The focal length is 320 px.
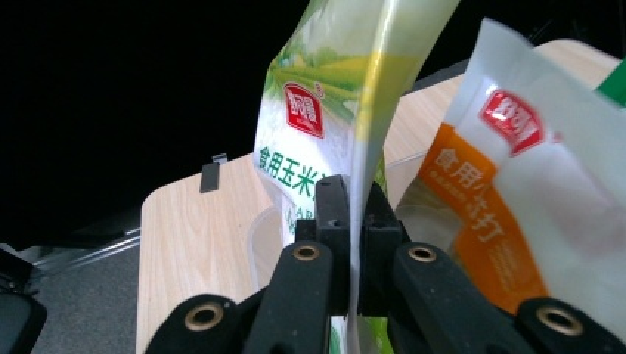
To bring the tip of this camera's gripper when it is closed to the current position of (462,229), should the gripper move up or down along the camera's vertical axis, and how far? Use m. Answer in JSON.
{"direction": "down", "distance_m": 0.021}

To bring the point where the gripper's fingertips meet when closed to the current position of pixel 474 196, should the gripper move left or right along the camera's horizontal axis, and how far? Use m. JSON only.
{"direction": "right", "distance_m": 0.073}

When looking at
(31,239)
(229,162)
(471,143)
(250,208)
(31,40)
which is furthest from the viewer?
(31,239)

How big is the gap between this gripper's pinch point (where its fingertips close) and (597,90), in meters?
0.20

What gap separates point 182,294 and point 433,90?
37.4 cm

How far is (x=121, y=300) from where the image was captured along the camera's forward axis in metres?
1.04

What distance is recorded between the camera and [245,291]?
11.31 inches

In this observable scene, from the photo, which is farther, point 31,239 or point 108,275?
point 108,275

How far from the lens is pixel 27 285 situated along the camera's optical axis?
114.0 cm

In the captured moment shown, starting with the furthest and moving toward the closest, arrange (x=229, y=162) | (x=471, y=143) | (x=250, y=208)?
(x=229, y=162), (x=250, y=208), (x=471, y=143)

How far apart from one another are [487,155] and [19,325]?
0.35 metres

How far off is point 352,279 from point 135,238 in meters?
1.32

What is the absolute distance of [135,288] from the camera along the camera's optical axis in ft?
3.48

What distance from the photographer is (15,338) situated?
246 millimetres

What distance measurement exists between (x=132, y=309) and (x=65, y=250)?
0.44 metres

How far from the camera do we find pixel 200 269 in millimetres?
311

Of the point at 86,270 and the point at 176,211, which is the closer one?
the point at 176,211

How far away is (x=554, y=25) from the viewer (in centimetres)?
109.7

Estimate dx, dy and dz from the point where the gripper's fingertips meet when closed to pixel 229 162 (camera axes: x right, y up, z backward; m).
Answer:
(-0.112, 0.024, -0.289)

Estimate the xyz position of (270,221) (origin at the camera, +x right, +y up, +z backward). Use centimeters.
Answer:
(-2.9, -3.2, -22.6)

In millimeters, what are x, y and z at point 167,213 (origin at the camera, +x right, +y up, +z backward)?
(-166, -42, -366)

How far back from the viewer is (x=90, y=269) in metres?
1.15

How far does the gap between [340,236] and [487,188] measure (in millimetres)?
112

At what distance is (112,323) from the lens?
39.20 inches

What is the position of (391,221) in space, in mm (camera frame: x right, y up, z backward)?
(19, -11, -76)

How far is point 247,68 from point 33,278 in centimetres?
113.5
